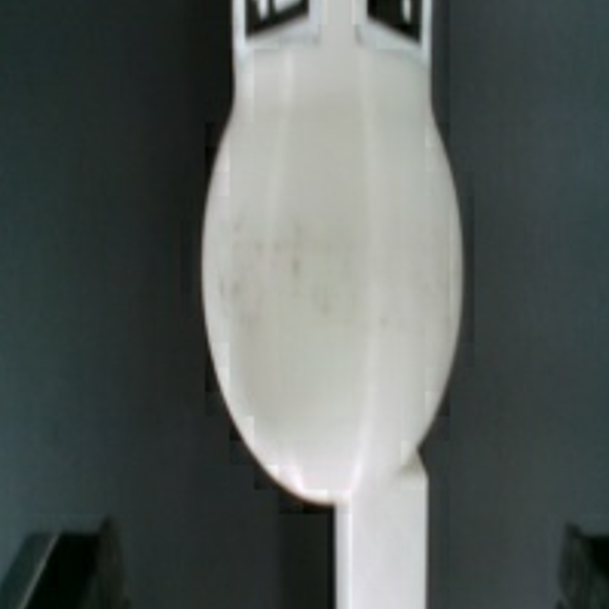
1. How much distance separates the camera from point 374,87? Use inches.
3.6 inches
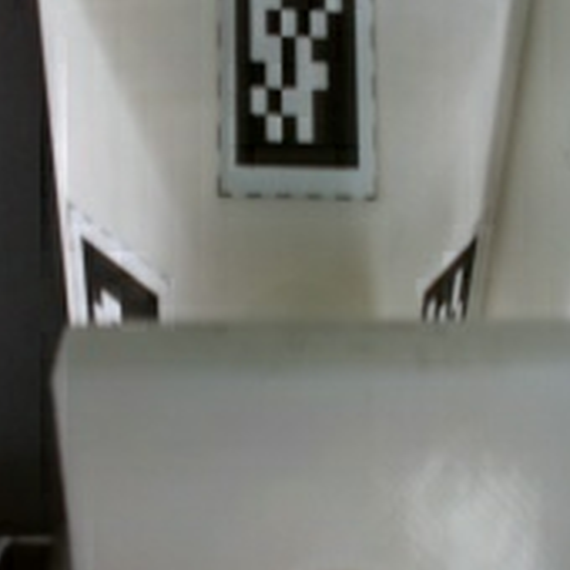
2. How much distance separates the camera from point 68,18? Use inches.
3.0 inches
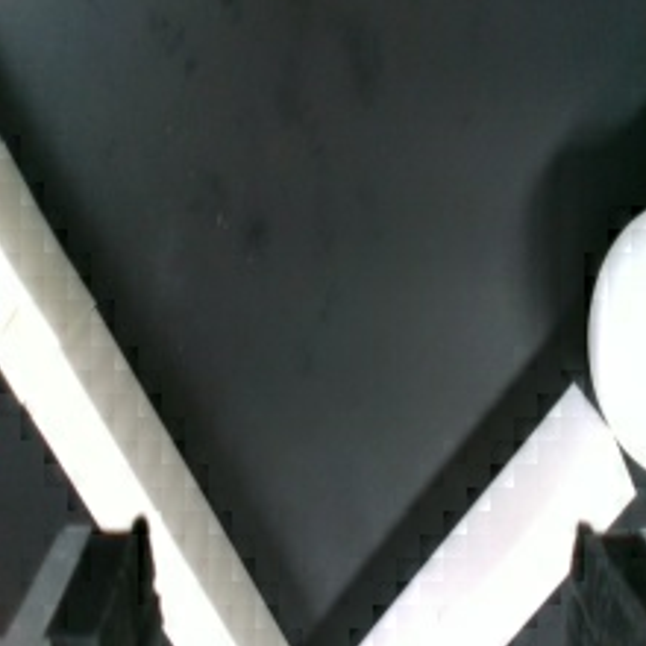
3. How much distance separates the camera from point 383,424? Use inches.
8.4 inches
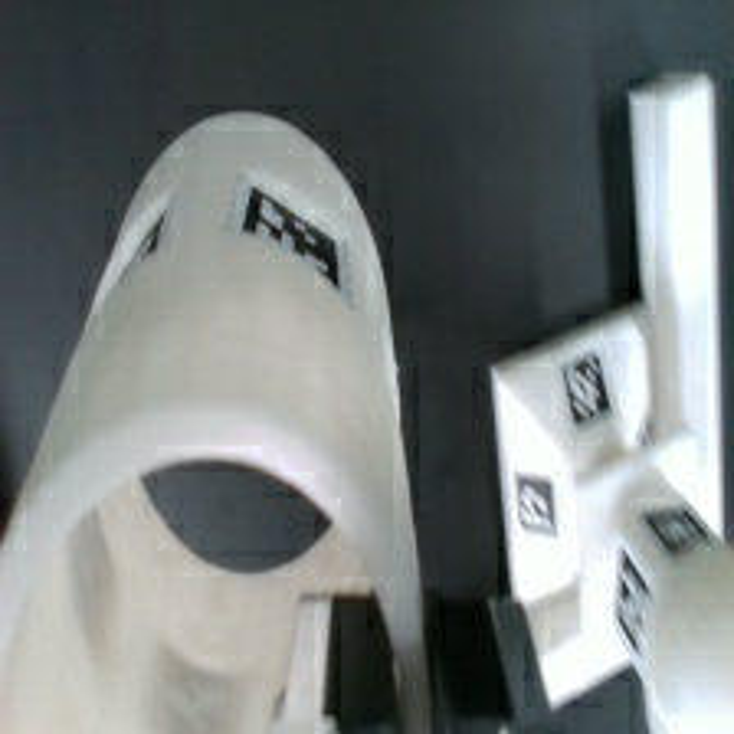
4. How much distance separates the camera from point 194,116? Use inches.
9.3 inches
